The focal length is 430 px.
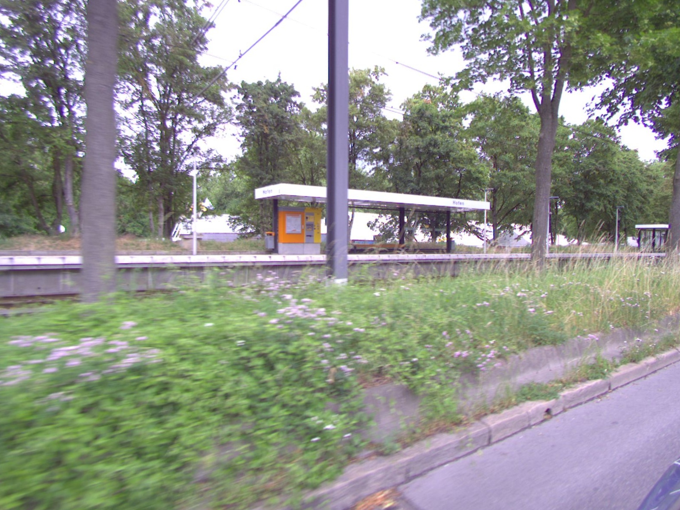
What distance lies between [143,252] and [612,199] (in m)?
43.5

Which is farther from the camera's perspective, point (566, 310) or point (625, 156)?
point (625, 156)

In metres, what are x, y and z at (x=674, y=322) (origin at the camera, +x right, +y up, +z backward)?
(5.03, -0.97, -6.50)

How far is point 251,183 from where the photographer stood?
25.6 meters

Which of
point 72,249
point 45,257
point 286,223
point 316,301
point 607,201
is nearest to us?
point 316,301

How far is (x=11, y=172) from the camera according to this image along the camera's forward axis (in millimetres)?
19225

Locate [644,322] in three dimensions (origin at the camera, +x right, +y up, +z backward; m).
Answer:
(4.39, -0.93, -6.23)

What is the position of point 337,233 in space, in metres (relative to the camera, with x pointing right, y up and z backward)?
(-0.03, 0.33, -6.84)

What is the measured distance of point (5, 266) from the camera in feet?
8.87

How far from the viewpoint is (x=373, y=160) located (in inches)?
1172

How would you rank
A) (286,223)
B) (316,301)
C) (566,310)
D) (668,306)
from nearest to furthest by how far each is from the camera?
(316,301), (566,310), (668,306), (286,223)

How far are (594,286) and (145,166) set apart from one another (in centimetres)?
1823

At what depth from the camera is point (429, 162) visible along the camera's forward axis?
3027 centimetres

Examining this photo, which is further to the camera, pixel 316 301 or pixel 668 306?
pixel 668 306

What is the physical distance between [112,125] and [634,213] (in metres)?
51.3

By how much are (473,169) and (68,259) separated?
74.9 ft

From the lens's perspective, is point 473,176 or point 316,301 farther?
point 473,176

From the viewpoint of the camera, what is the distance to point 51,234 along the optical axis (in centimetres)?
1599

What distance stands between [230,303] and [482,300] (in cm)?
278

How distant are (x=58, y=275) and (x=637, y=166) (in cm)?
4896

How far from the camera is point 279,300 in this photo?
5.09 metres

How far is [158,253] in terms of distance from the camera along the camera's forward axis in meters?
16.8

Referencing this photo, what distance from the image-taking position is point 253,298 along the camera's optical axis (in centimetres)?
490
